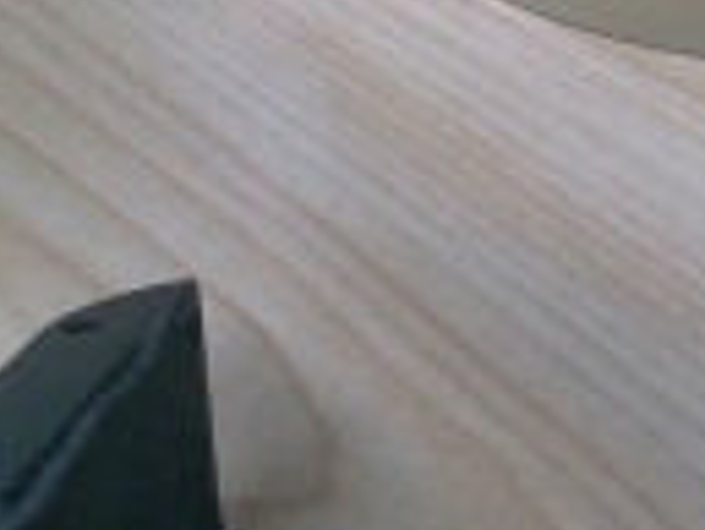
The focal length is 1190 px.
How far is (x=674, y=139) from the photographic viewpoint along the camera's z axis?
11.9 centimetres

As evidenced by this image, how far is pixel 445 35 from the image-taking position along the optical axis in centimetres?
12.9

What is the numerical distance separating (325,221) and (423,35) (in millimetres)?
25

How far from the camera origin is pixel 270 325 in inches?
4.51

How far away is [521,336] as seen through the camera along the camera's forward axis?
111mm

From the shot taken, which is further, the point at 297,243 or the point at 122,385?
the point at 297,243

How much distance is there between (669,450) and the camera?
0.103 m

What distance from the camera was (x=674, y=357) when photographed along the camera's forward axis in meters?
0.107

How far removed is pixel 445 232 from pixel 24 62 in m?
0.051

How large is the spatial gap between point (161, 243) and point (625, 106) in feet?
0.161

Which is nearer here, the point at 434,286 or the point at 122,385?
the point at 122,385

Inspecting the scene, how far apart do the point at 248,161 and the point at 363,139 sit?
12mm

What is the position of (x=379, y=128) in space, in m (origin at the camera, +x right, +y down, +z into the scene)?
(0.003, -0.014, 0.124)

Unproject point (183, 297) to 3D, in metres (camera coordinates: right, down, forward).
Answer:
(-0.012, 0.002, 0.090)

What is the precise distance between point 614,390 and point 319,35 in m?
0.052

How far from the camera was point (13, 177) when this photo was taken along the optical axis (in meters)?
0.127

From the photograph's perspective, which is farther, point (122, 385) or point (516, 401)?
point (516, 401)

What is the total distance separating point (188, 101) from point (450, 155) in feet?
0.094

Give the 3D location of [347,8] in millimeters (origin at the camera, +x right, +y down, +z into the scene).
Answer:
(0, -28, 133)

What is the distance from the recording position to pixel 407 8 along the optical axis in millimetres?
132

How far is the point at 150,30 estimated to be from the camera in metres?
0.135
